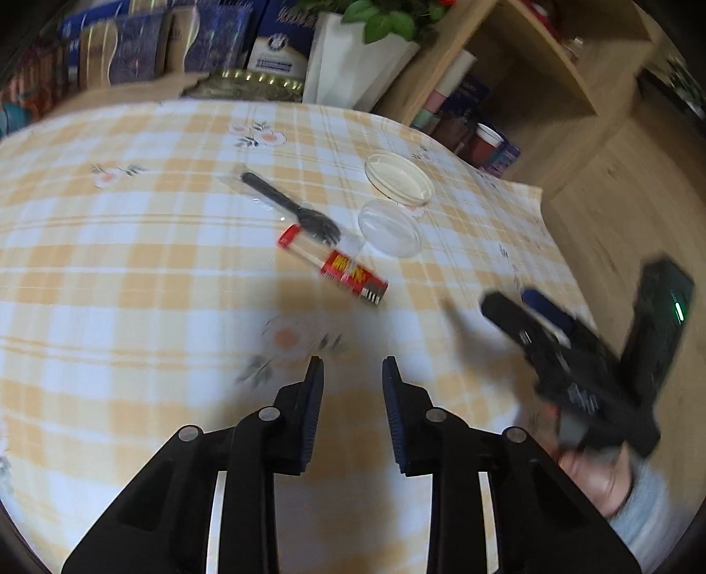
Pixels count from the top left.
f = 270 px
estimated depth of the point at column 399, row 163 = 12.6 in
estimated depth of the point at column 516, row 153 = 22.3 in
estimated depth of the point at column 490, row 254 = 12.4 in
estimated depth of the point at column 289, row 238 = 7.6 in
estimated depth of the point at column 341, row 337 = 6.8 in
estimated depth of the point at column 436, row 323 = 8.4 in
